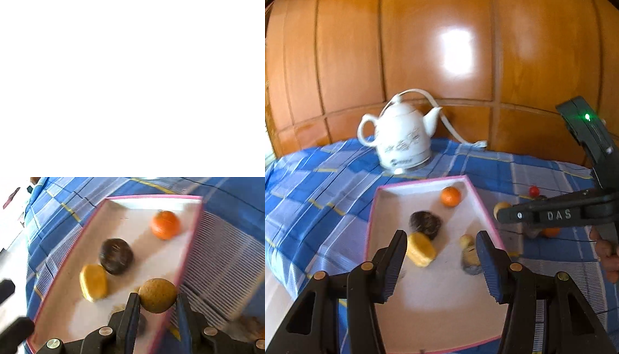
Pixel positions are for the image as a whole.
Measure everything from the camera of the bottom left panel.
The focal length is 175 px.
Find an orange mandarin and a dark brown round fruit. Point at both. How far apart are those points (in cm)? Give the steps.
Orange mandarin: pixel (165, 224), depth ~ 21.9 cm
Dark brown round fruit: pixel (115, 256), depth ~ 22.2 cm
Gap in the image plane ~ 7.5 cm
Depth gap = 22.2 - 21.9 = 0.3 cm
Distance = sqrt(gap in the image plane**2 + depth gap**2) = sqrt(7.5**2 + 0.3**2) = 7.5 cm
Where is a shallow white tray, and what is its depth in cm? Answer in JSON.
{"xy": [129, 202], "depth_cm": 29.7}
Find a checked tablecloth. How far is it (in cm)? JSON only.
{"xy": [260, 200], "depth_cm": 23.0}
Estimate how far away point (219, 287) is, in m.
0.19
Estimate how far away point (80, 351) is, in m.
0.07
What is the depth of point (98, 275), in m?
0.21
